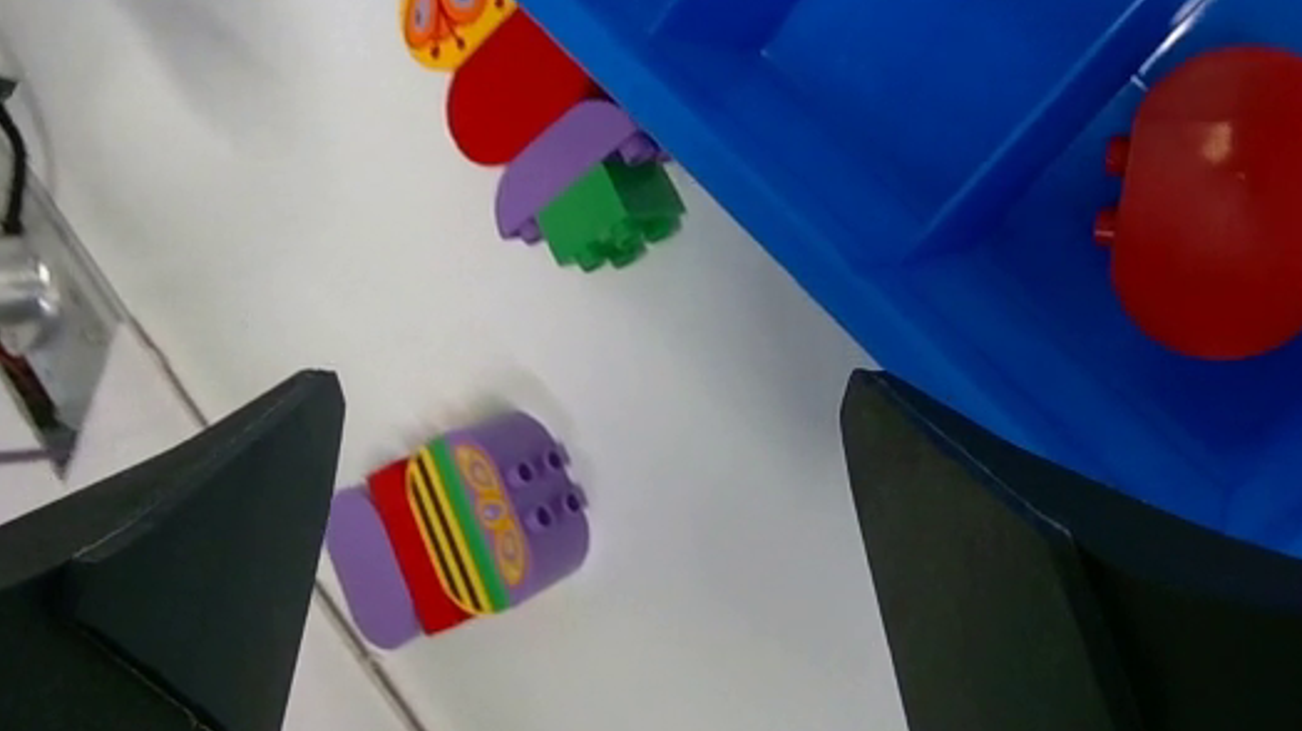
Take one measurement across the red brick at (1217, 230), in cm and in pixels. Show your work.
Real size ≈ 6.1 cm
Edge pixels: (1197, 355), (1248, 46)
Apparent size = sqrt((1248 - 1197)^2 + (355 - 46)^2) = 313 px
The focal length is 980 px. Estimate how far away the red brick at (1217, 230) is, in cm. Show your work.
Depth = focal length * real size / apparent size = 980 * 6.1 / 313 = 19.1 cm
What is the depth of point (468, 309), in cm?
36.9
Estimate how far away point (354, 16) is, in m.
0.39
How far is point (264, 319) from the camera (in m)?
0.45
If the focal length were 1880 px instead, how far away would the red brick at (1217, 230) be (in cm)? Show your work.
Depth = focal length * real size / apparent size = 1880 * 6.1 / 313 = 36.6 cm
